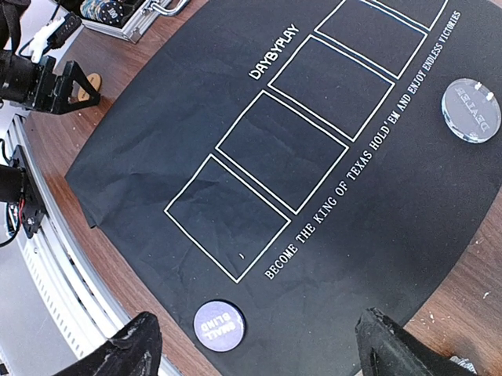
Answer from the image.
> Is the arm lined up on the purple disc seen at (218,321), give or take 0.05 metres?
no
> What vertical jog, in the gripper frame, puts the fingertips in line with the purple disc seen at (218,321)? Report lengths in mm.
down by 105 millimetres
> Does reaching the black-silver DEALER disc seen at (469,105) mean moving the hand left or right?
right
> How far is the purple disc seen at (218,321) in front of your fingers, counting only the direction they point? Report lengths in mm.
approx. 84 millimetres
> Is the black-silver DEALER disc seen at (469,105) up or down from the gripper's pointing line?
up
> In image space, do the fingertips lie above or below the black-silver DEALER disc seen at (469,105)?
below
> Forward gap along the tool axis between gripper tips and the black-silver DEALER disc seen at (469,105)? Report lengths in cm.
approx. 12.5 centimetres
